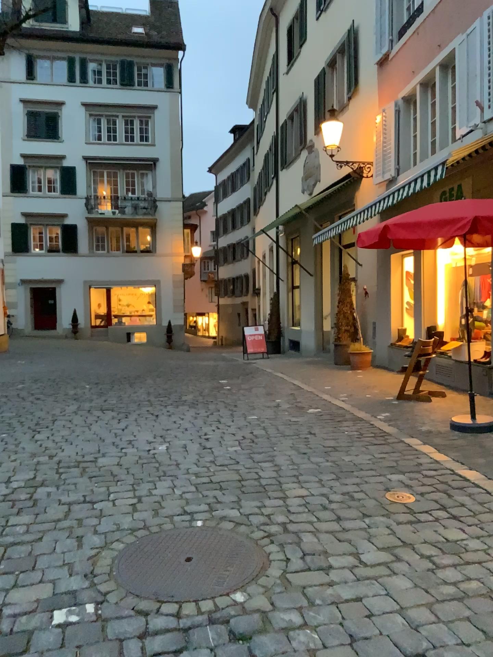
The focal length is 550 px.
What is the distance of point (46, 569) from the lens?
8.52 feet

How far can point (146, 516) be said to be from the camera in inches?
126

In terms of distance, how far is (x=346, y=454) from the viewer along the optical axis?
4.45 metres

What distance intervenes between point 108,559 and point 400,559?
4.74 feet

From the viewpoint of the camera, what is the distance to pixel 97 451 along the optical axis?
4500 mm

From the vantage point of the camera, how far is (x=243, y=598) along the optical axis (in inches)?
92.2

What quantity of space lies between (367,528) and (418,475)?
1.07 meters

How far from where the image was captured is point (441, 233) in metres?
4.68

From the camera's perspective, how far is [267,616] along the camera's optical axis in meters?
2.22

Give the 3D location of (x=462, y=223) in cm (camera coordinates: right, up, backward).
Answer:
(178, 81, -448)

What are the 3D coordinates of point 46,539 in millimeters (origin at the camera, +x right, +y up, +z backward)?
(-1061, -1160, -2910)

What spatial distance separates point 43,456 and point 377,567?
283 cm

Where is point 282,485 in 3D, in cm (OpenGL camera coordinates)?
(25, -112, -372)

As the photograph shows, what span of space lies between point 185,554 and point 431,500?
5.43 feet

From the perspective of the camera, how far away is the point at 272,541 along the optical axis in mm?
2863

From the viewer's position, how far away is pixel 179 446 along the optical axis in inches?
184
